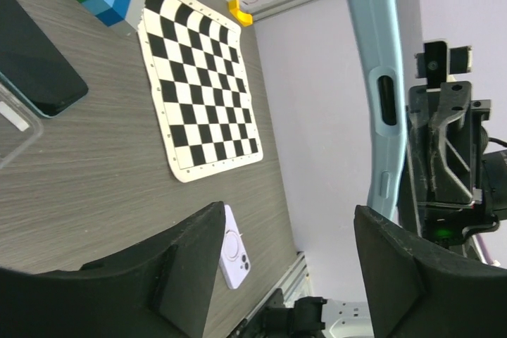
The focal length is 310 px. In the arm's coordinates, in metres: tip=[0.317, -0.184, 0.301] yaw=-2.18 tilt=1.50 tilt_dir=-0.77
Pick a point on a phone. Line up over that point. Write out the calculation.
Phone: pixel (31, 63)
Going straight down, the gripper lands at: (287, 207)
Offset right in the image ~ -0.042 m
Offset up in the image ~ 0.189 m
Image right, in the arm's axes = (cos(yaw), sin(yaw)) = (cos(-2.18), sin(-2.18)) = (-0.572, -0.820)
Image up, in the arm's axes = (-sin(yaw), cos(yaw)) = (0.820, -0.572)
Move = offset right * image right + offset up * image up = -0.042 * (-0.572, -0.820) + 0.189 * (0.820, -0.572) = (0.179, -0.074) m
Target = tip + move = (0.317, -0.184) + (0.179, -0.074) = (0.496, -0.258) m
Length of the move = sqrt(0.179**2 + (-0.074)**2) = 0.194 m
Lined up already (within 0.02 m)? 0.194 >= 0.02, so no
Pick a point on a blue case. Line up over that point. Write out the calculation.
Blue case: pixel (373, 13)
Going straight down, the gripper lands at: (287, 207)
Offset right in the image ~ -0.062 m, ignoring height (the point only appears right of the landing spot because of the viewpoint)
Offset up in the image ~ 0.031 m
Image right, in the arm's axes = (cos(yaw), sin(yaw)) = (cos(-2.18), sin(-2.18)) = (-0.572, -0.820)
Image up, in the arm's axes = (-sin(yaw), cos(yaw)) = (0.820, -0.572)
Move = offset right * image right + offset up * image up = -0.062 * (-0.572, -0.820) + 0.031 * (0.820, -0.572) = (0.061, 0.033) m
Target = tip + move = (0.317, -0.184) + (0.061, 0.033) = (0.378, -0.151) m
Length of the move = sqrt(0.061**2 + 0.033**2) = 0.069 m
Lined up already (within 0.02 m)? 0.069 >= 0.02, so no
